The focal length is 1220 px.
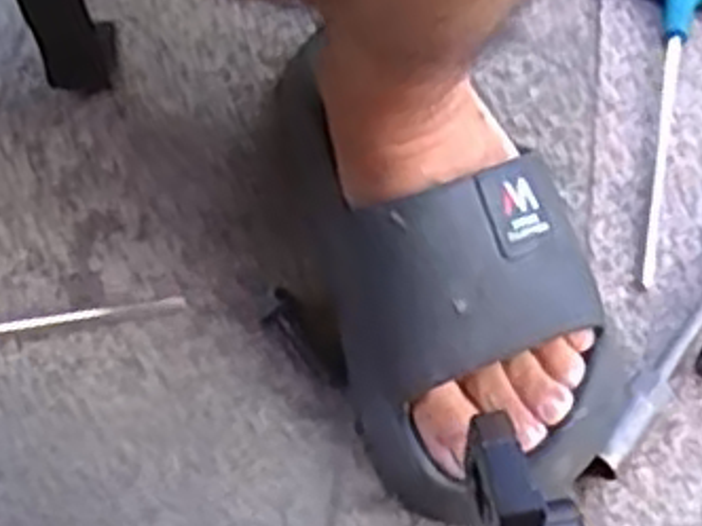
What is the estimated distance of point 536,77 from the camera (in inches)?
24.54

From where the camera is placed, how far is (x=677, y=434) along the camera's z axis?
1.746ft

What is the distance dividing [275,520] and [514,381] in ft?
0.382

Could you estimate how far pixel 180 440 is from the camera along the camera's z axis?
1.743 ft

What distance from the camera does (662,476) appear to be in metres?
0.523

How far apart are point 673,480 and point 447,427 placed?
10.3cm

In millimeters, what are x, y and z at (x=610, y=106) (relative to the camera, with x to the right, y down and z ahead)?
(131, -79, 615)

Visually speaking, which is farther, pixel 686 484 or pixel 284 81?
pixel 284 81

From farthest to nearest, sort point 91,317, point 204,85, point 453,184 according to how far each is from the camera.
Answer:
1. point 204,85
2. point 91,317
3. point 453,184

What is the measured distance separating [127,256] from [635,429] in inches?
9.55

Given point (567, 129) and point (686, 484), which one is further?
point (567, 129)

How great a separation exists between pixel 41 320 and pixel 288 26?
20.2 cm

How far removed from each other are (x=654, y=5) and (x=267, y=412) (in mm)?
296

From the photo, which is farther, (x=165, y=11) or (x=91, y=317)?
(x=165, y=11)

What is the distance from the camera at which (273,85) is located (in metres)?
0.616

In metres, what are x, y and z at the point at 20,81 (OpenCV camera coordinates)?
(-0.171, -0.094, 0.625)

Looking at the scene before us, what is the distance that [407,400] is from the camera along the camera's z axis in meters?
0.503

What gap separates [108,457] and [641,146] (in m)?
0.294

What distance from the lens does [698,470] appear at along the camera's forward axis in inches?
20.61

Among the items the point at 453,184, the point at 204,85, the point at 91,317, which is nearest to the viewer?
the point at 453,184

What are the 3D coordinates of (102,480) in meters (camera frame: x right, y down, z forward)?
(-0.106, 0.093, 0.522)

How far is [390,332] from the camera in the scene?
1.676 ft

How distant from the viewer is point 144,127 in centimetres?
60.7
